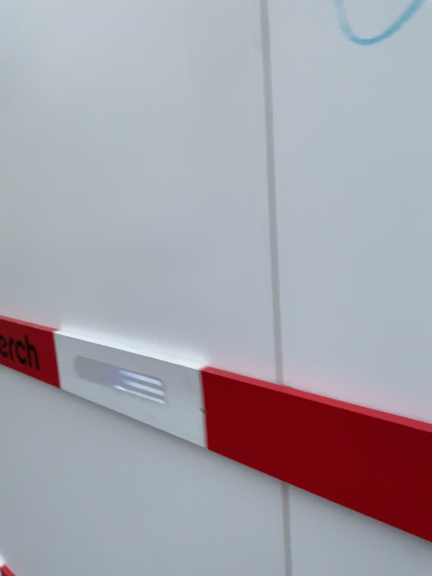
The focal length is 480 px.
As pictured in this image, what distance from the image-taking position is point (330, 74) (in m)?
0.60

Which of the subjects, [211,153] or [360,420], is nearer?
[360,420]

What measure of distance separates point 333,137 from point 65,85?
0.65m

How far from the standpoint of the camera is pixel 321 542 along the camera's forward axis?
0.73 m

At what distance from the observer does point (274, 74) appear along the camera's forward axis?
65 centimetres

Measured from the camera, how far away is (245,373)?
0.77m

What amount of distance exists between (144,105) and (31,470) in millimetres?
1186

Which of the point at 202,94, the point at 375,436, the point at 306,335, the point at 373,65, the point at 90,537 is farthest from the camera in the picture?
the point at 90,537

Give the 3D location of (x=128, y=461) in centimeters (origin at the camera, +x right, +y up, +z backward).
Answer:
(-19, -40, -107)

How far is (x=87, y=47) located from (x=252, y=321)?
0.63 meters

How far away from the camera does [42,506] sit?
4.79 feet

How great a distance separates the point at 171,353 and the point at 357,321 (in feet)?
1.28

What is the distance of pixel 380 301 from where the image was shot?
0.60 m

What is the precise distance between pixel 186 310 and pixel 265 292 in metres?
0.18

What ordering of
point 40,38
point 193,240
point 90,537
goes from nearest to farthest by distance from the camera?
point 193,240, point 40,38, point 90,537

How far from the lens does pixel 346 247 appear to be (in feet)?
2.03

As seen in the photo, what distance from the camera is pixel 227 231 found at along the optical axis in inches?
29.8

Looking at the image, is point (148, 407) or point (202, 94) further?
point (148, 407)

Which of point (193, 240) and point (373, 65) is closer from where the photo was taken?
point (373, 65)

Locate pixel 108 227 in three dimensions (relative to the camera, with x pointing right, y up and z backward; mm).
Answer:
(-215, 109, -967)

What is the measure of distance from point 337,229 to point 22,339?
1.01m

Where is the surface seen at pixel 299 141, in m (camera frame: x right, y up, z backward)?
(0.11, 0.19, -0.64)

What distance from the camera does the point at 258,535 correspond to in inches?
32.3
